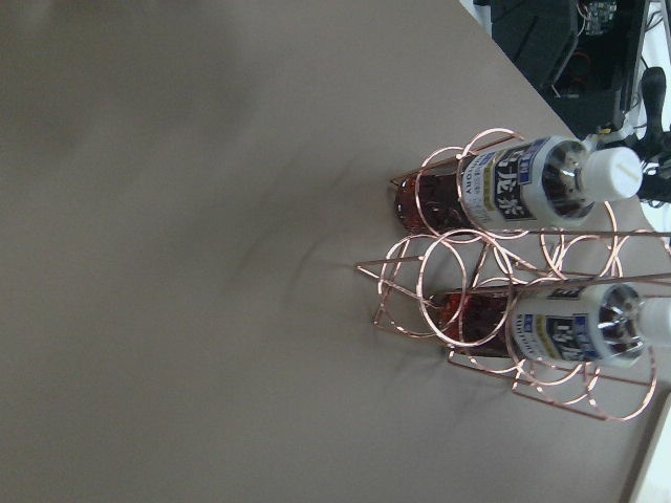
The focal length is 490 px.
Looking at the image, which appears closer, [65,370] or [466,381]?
[65,370]

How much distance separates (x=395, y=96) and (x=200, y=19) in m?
0.20

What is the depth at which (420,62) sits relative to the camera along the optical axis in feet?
1.65

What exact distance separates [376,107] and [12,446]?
420mm

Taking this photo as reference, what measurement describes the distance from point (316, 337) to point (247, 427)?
10.0 cm

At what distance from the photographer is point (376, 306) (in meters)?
0.49

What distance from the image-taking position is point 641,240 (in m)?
0.67

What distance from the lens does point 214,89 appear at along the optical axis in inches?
16.30

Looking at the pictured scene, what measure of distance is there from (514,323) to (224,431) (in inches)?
10.58

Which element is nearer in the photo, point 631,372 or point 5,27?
point 5,27

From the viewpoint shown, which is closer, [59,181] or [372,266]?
[59,181]

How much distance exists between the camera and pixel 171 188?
40.2 centimetres

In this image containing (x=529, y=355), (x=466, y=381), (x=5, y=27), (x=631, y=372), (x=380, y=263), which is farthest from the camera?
(x=631, y=372)

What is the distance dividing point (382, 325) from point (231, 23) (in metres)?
0.31

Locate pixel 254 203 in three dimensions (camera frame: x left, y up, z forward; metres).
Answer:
(0.073, 0.045, 0.433)

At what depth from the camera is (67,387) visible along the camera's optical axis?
37.3cm

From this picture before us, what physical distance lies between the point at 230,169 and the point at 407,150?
7.30 inches

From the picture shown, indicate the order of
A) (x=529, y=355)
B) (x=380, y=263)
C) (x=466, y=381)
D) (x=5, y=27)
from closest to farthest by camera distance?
(x=5, y=27), (x=529, y=355), (x=380, y=263), (x=466, y=381)

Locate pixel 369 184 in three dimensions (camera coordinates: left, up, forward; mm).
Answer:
(-33, 69, 482)

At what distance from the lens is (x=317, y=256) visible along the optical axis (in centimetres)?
46.1

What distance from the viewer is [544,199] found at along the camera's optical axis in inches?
13.81

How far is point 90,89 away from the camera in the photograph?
1.225 feet

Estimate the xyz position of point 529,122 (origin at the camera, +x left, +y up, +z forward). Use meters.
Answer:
(-0.228, 0.156, 0.573)
